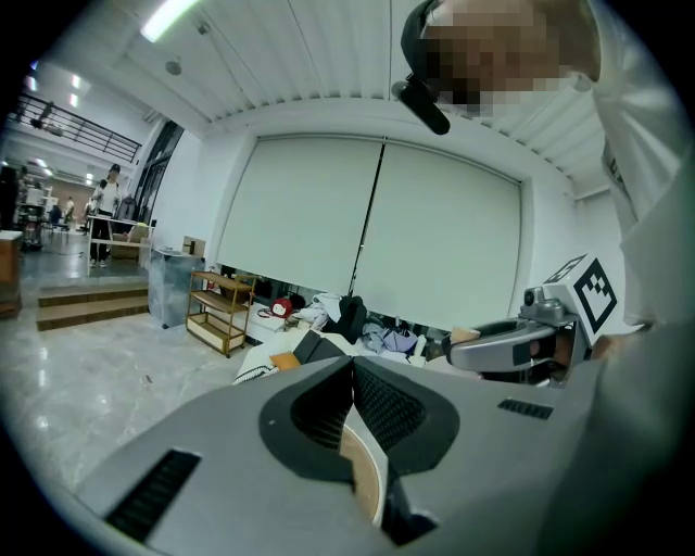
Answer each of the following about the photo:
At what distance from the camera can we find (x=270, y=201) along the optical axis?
1.68 metres

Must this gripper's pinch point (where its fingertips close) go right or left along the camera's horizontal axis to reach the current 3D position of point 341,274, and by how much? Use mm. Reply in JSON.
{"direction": "left", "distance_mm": 81}

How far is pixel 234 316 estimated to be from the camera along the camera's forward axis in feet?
4.99

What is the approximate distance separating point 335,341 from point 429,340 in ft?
3.96

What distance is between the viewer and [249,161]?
5.640 feet

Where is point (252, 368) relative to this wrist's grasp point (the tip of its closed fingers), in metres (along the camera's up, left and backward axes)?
(-0.578, 0.669, -0.835)

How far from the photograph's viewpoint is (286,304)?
5.325 ft

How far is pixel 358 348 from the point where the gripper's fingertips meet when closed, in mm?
1399

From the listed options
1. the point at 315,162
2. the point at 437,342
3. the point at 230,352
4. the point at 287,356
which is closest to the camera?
the point at 287,356

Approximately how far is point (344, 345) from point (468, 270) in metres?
1.37

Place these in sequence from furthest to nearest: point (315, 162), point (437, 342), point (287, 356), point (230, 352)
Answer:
point (437, 342) > point (315, 162) > point (230, 352) > point (287, 356)

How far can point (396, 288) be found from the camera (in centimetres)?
153.6

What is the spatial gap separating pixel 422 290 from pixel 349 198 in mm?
1178

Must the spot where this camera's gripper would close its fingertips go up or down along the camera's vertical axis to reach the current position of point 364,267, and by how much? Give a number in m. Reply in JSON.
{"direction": "up", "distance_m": 0.144}

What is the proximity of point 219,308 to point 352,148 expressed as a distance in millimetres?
2101

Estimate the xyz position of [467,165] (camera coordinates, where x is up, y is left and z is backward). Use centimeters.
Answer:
(123.6, -131.4, -137.2)

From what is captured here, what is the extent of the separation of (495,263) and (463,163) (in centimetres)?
114.6

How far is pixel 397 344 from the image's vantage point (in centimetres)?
137.1

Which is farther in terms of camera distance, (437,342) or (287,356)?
(437,342)

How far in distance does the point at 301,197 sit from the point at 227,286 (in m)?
1.16

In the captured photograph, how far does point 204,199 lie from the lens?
1588mm

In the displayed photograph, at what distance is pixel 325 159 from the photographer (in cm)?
159.1

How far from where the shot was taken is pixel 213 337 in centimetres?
121.1

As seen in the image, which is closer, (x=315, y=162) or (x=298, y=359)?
(x=298, y=359)

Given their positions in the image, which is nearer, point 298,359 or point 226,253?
point 298,359

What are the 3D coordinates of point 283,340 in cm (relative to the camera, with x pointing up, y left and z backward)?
(-51.4, 52.3, -122.4)

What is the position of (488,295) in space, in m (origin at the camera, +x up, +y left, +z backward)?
(-0.195, -1.421, -1.375)
